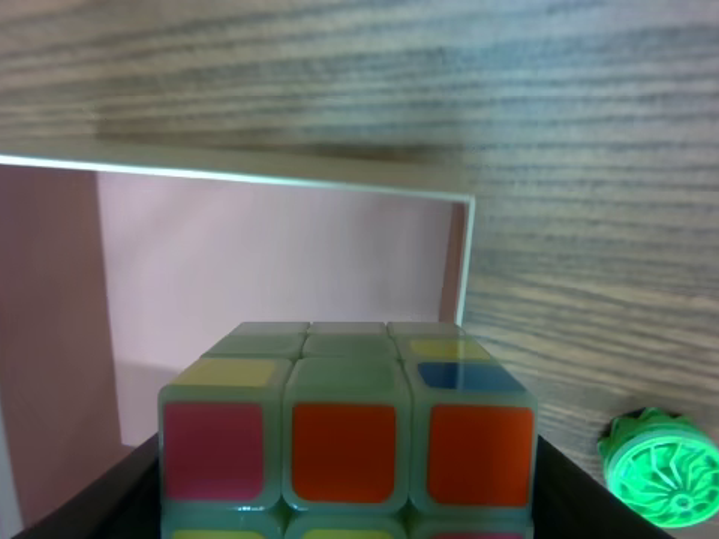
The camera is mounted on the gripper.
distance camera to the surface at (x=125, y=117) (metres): 0.241
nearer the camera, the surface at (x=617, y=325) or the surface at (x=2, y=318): surface at (x=2, y=318)
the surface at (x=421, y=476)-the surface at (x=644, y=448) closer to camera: surface at (x=421, y=476)
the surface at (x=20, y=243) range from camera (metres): 0.198
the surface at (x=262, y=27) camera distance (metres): 0.219
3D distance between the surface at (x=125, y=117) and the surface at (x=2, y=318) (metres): 0.112
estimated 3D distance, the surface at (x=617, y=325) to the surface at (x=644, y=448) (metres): 0.056
